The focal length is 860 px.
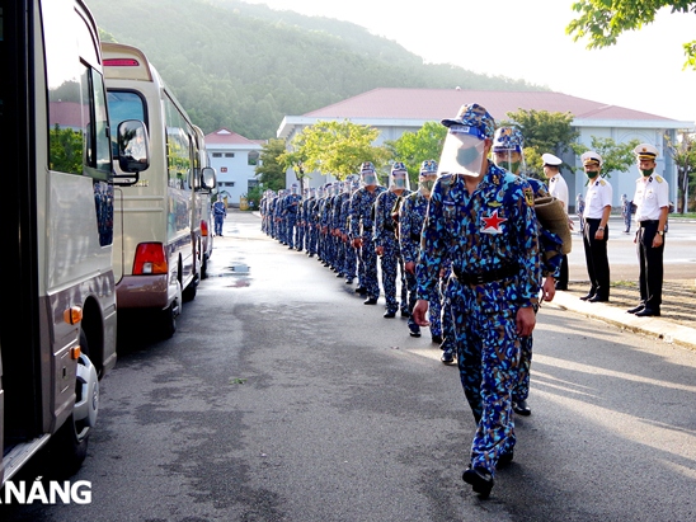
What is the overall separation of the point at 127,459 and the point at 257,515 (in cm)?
134

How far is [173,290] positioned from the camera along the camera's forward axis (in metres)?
9.86

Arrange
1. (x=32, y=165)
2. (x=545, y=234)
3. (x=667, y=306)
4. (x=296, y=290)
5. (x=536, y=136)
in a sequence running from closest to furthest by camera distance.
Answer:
(x=32, y=165) < (x=545, y=234) < (x=667, y=306) < (x=296, y=290) < (x=536, y=136)

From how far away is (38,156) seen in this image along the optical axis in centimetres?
418

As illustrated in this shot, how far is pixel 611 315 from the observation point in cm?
1121

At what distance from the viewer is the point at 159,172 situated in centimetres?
899

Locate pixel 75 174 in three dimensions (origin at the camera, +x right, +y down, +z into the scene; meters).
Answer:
(-1.57, -0.50, 4.98)

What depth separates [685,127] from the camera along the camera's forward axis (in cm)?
7518

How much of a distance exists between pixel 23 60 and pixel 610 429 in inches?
173

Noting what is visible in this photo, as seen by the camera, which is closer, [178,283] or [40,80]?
[40,80]

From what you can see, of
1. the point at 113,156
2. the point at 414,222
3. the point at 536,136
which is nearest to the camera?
the point at 113,156

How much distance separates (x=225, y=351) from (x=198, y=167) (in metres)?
7.87

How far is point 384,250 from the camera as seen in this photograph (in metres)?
11.8

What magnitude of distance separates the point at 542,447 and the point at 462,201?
6.05ft

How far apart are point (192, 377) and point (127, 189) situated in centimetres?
223

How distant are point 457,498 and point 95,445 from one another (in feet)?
8.10

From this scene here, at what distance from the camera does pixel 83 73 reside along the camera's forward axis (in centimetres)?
543

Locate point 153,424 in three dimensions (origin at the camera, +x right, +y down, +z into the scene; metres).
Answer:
(-1.39, 1.17, 6.15)

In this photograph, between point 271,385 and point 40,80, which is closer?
point 40,80

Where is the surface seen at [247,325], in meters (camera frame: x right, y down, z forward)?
(-1.30, 0.84, 11.15)

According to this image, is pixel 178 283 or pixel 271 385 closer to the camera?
pixel 271 385

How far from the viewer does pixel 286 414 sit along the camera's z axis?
6.41m

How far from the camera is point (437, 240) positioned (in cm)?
495
